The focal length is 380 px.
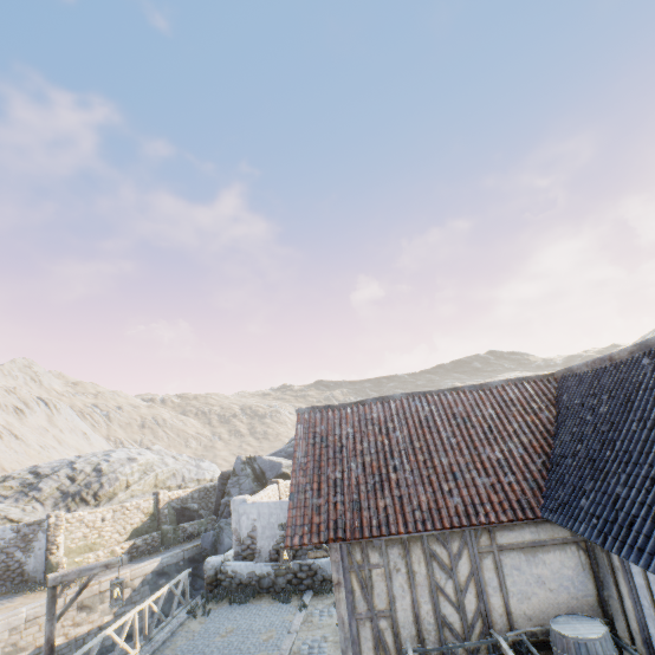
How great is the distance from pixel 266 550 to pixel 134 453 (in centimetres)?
2524

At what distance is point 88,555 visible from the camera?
63.1ft

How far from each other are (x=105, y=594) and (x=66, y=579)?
488 inches

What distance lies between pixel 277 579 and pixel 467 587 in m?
8.45

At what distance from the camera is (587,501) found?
21.1ft

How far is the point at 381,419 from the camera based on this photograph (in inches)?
421

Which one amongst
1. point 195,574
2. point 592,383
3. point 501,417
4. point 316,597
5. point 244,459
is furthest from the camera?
point 244,459

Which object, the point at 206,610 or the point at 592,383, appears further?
the point at 206,610

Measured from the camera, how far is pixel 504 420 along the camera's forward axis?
389 inches

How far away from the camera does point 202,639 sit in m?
10.6

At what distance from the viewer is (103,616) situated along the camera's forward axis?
55.5 ft

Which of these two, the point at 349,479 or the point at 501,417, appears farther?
the point at 501,417

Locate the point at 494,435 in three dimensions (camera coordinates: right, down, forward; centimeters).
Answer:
(427, 282, 948)

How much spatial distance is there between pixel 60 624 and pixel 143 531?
712 cm

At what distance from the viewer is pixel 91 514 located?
67.6ft

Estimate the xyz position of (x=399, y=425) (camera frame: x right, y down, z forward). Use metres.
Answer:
(2.00, 2.79, 10.43)

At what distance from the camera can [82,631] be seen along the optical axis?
1610cm

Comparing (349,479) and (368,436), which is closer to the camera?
(349,479)

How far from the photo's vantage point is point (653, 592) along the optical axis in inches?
229

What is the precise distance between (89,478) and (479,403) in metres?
29.8

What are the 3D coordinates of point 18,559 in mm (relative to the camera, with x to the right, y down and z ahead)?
(-15206, 11561, 18402)

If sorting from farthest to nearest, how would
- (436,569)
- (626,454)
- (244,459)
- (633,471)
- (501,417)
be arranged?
(244,459), (501,417), (436,569), (626,454), (633,471)

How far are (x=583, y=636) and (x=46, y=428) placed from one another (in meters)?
89.7
